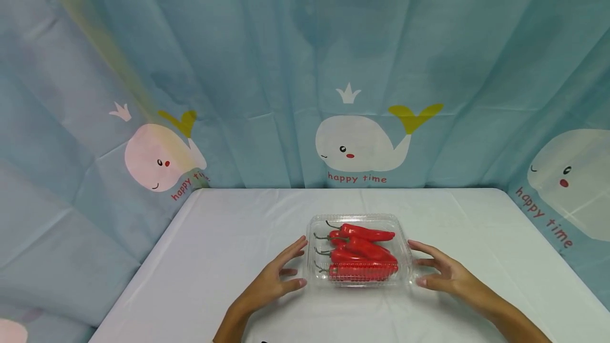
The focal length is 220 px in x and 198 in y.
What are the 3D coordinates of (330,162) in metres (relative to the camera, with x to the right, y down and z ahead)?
(0.060, -0.030, 0.674)

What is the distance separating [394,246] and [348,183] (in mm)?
255

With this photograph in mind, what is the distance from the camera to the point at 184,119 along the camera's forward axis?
55.9 centimetres

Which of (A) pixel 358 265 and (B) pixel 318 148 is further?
(B) pixel 318 148

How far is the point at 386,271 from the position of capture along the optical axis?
1.555 feet

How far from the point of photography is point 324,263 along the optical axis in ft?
1.750

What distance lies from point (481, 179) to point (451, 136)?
0.812 feet

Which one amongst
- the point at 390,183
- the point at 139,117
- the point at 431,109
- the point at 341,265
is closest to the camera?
the point at 341,265

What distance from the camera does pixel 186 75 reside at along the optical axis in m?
0.483

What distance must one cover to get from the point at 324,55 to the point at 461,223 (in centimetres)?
58.1

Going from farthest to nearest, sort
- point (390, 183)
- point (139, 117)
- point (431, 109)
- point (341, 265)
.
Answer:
point (390, 183), point (139, 117), point (431, 109), point (341, 265)

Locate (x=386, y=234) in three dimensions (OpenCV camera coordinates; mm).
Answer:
(179, 169, 530)

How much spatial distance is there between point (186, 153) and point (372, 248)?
64.2cm

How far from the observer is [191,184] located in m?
0.760

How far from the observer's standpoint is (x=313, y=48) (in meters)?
0.447

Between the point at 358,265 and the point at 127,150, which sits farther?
the point at 127,150

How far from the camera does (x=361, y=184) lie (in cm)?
71.4

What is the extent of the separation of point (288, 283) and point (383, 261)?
206 millimetres

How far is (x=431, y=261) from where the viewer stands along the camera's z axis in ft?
1.557

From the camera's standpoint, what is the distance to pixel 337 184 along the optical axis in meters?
0.735

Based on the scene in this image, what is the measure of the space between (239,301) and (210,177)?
469 millimetres

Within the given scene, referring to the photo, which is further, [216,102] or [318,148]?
[318,148]

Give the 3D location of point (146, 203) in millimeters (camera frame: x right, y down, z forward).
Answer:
(-442, 96, 594)
